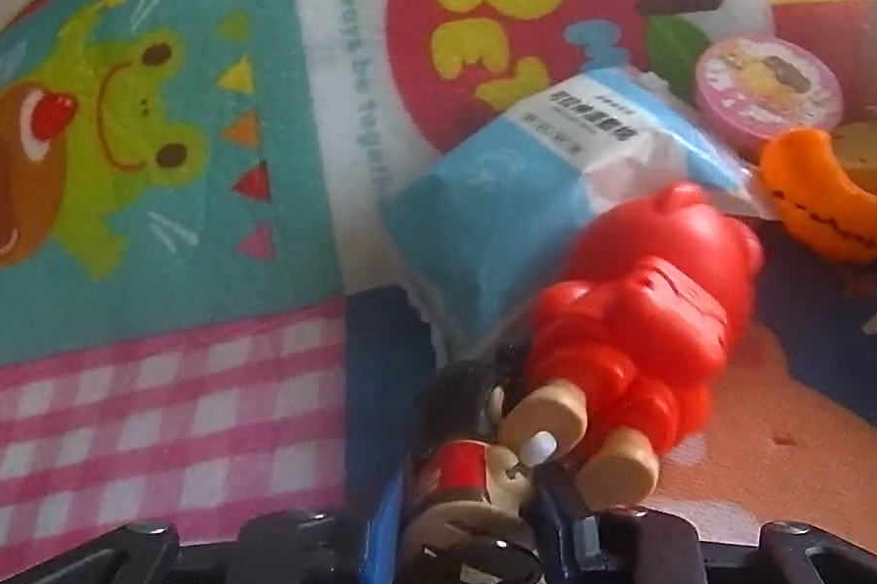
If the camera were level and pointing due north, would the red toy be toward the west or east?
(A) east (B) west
A

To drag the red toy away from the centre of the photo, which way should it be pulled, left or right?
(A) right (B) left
A

